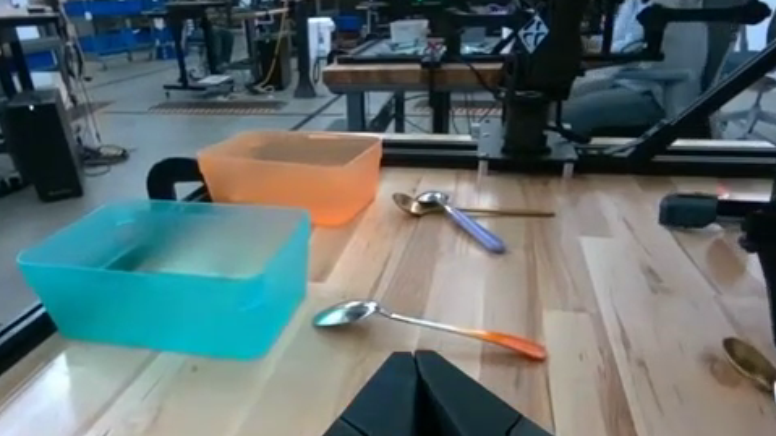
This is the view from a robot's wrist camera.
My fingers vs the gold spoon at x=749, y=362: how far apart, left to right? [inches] It comes to 9.0 inches right.
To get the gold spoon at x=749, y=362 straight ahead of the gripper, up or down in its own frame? You'd move down.
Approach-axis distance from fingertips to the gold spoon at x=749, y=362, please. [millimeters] That'd be 195 millimeters.
